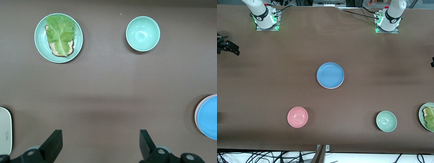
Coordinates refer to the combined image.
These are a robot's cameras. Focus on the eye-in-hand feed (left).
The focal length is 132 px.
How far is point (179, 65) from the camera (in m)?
0.58
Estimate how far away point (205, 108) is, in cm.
58.6
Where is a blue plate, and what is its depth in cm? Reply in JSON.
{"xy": [208, 116], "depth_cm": 59.2}
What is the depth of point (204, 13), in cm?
56.1
